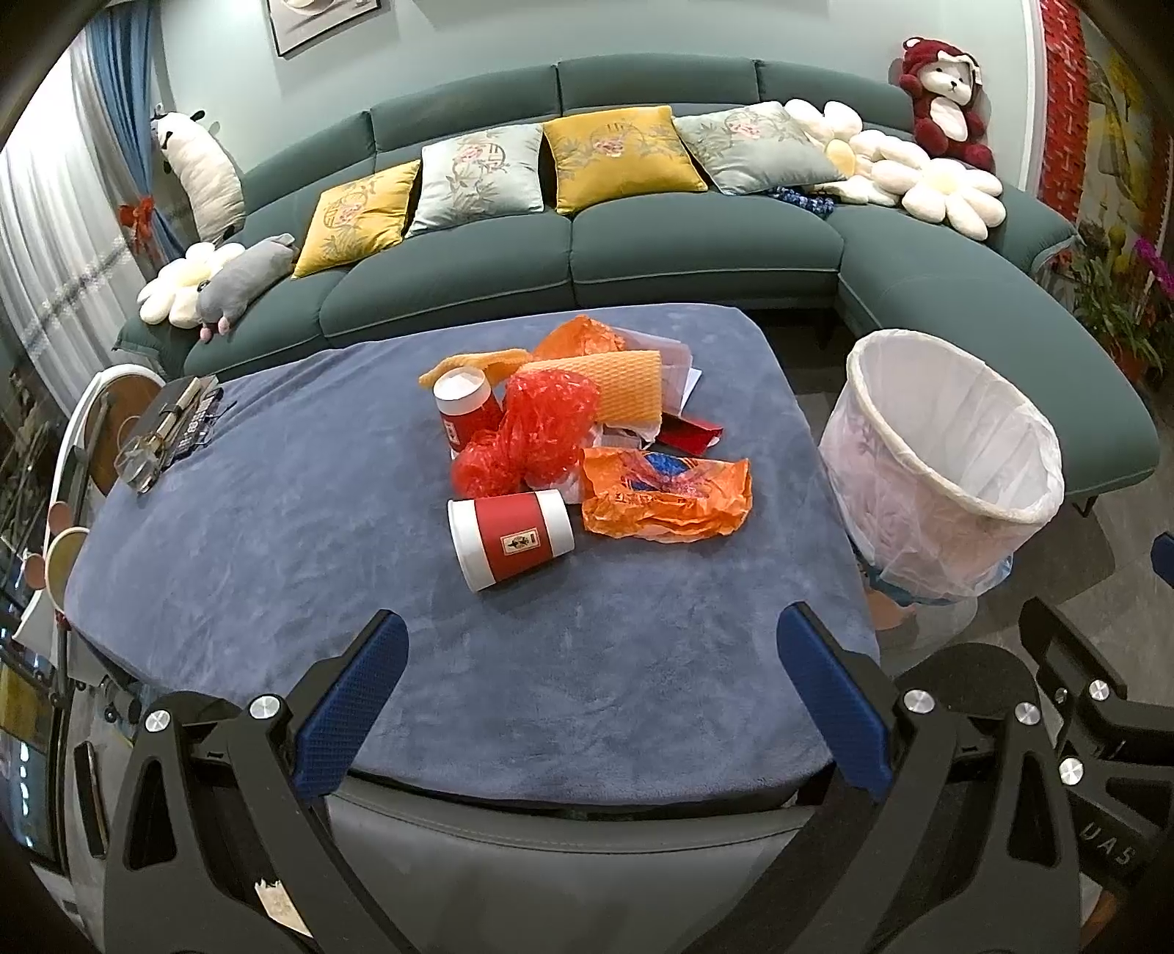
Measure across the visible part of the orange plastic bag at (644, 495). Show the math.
True size ~ 13.5 cm
Edges: (584, 490), (751, 506)
Size in the image = sqrt((751 - 584)**2 + (506 - 490)**2) = 168 px
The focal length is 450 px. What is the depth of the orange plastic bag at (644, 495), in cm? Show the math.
Distance = focal length * true size / size in the image = 450 * 13.5 / 168 = 36.2 cm
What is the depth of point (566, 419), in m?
0.342
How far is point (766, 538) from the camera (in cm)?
34.9
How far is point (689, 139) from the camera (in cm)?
107.9
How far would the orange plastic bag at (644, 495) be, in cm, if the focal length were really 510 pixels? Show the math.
Distance = focal length * true size / size in the image = 510 * 13.5 / 168 = 41.0 cm
